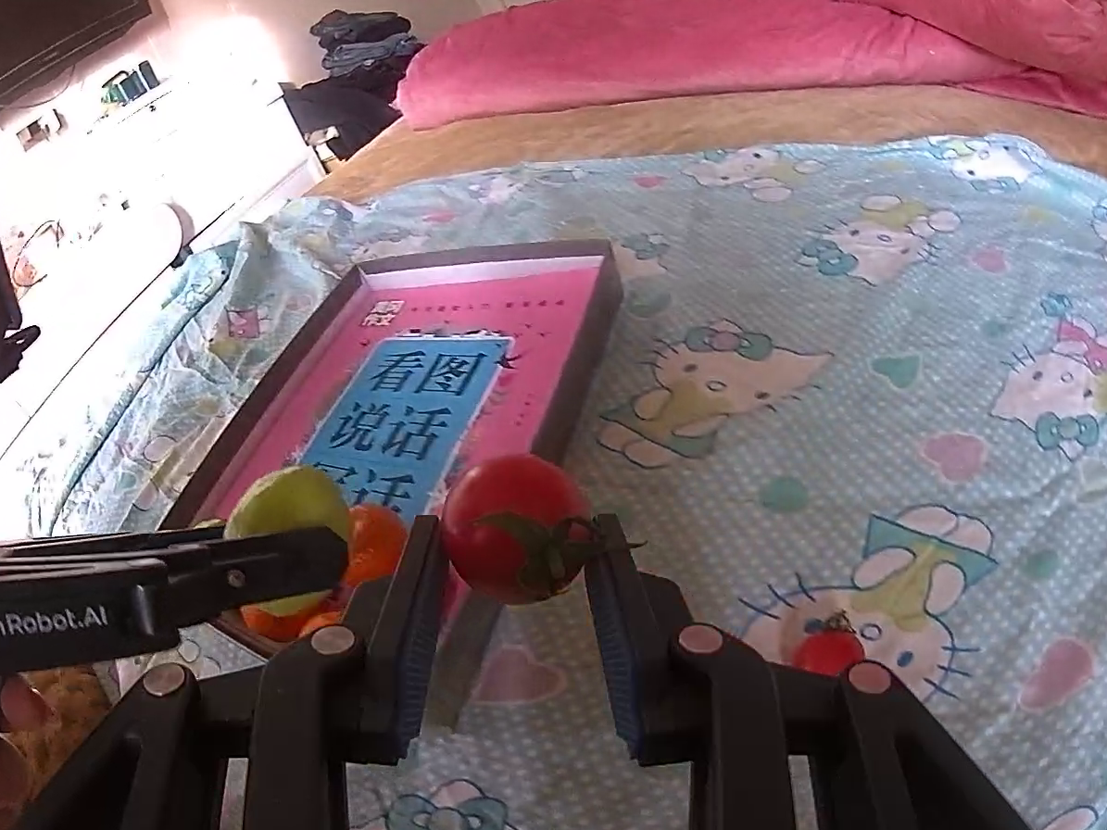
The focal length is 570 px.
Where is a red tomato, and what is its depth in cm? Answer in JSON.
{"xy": [503, 507], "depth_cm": 10.4}
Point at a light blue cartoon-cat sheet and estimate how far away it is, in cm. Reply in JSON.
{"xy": [943, 433], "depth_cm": 21.8}
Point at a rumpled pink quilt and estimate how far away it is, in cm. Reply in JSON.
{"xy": [897, 16], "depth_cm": 49.1}
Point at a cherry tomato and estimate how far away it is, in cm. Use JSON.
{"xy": [829, 650], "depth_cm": 16.4}
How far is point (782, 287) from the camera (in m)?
0.329
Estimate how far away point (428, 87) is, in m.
0.828
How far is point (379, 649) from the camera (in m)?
0.077
